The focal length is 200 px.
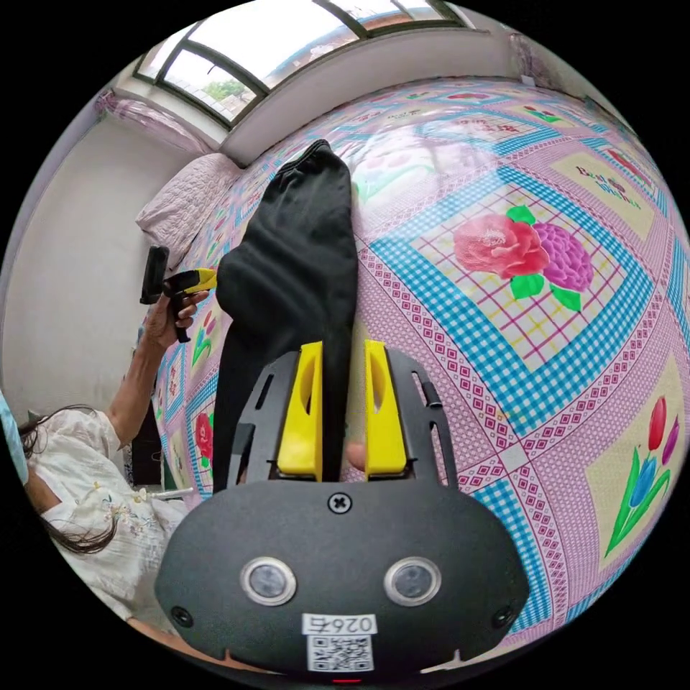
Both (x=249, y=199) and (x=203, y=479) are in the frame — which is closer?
(x=203, y=479)

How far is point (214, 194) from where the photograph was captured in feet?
3.613

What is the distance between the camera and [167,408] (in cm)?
52.3

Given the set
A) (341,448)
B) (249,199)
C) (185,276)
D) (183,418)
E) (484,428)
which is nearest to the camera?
(484,428)

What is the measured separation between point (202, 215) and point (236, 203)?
2.563 ft

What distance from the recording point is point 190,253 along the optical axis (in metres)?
1.016

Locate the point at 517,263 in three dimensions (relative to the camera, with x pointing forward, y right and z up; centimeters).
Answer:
(13.0, 15.4, 7.9)

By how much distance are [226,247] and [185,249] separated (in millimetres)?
1105

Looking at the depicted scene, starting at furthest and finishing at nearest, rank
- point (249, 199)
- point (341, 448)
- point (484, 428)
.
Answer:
point (249, 199)
point (341, 448)
point (484, 428)

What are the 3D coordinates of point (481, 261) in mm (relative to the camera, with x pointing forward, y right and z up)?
(149, 126, 82)

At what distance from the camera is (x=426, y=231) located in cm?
18.7

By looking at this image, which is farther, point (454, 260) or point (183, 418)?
point (183, 418)

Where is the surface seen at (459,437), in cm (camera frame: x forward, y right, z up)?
(13.0, 8.7, -6.4)

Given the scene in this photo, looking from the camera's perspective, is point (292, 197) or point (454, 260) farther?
point (292, 197)

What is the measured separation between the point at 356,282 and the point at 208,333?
393 mm

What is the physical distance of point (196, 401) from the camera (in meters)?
0.369

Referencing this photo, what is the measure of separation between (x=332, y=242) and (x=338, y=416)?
20.4 centimetres

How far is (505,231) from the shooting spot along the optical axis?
139mm

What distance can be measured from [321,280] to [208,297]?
452 mm

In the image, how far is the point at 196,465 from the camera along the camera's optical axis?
1.071 feet

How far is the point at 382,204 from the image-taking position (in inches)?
9.11

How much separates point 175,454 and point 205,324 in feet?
1.278

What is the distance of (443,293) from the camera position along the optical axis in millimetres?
164
